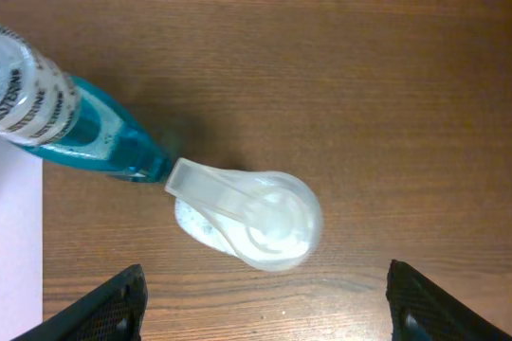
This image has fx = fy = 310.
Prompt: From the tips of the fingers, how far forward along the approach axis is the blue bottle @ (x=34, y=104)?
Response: The gripper's remaining advance to be level with the blue bottle @ (x=34, y=104) is 22mm.

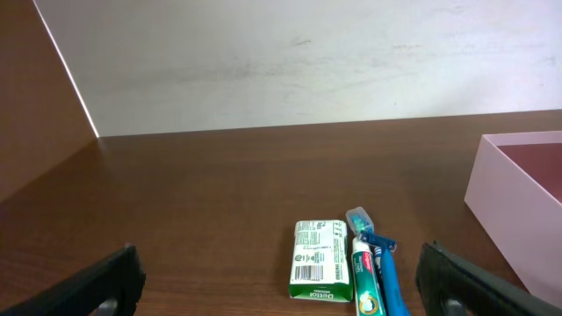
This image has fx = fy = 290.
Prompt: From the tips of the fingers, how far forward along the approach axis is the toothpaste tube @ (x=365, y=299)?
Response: The gripper's remaining advance to be level with the toothpaste tube @ (x=365, y=299) is 94mm.

